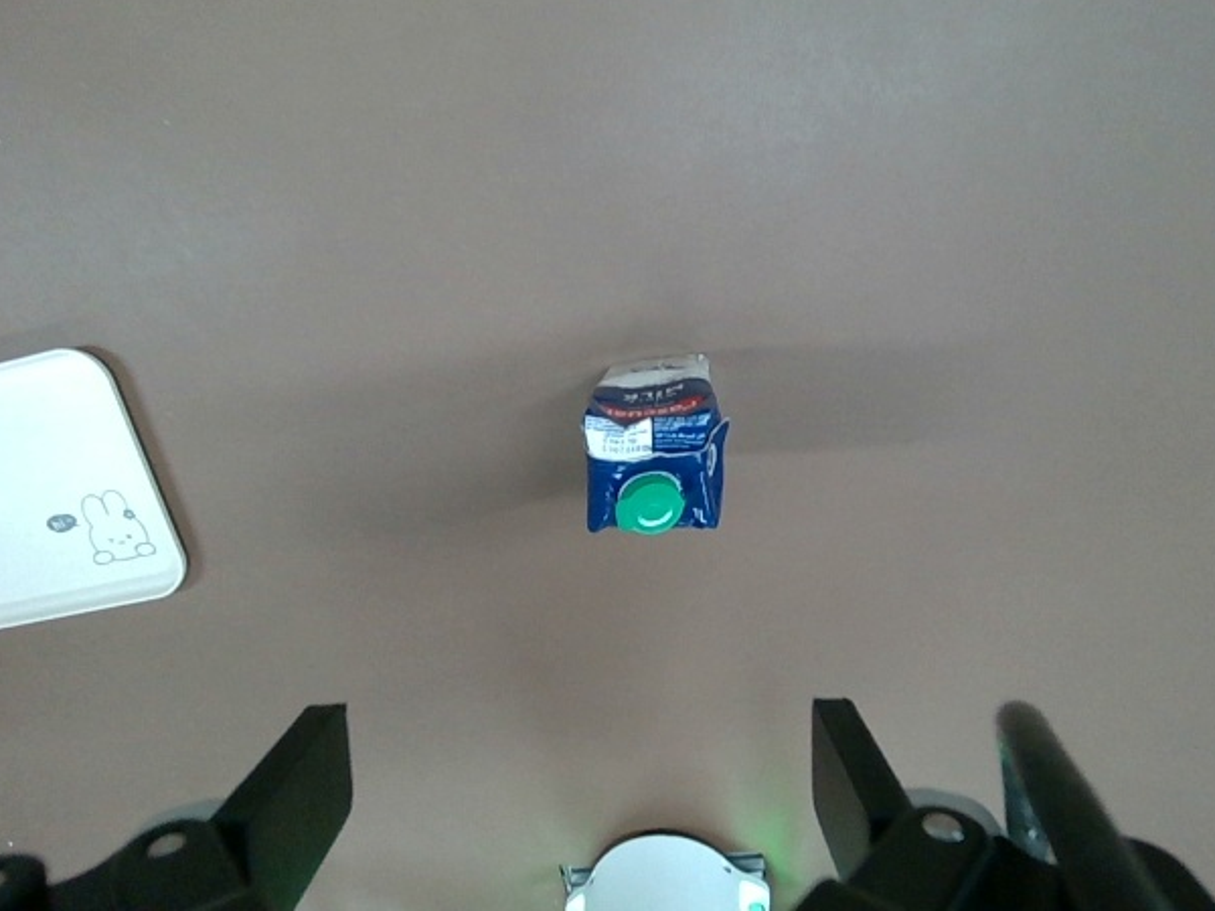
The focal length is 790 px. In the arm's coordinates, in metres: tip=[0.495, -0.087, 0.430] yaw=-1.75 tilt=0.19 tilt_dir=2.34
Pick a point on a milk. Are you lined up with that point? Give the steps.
Milk: pixel (655, 472)
Where the gripper would land: (660, 413)
Gap right in the picture ≈ -0.002 m
Gap up in the picture ≈ -0.026 m
Picture right, in the arm's axes = (cos(yaw), sin(yaw)) = (cos(-1.75), sin(-1.75)) = (-0.178, -0.984)
Picture up, in the arm's axes = (-sin(yaw), cos(yaw)) = (0.984, -0.178)
Move = gap right * picture right + gap up * picture up = -0.002 * (-0.178, -0.984) + (-0.026) * (0.984, -0.178) = (-0.025, 0.007) m
Target = tip + move = (0.495, -0.087) + (-0.025, 0.007) = (0.470, -0.080) m
Length of the move = sqrt((-0.025)^2 + 0.007^2) = 0.026 m
Lined up (within 0.02 m)? 0.026 >= 0.02, so no
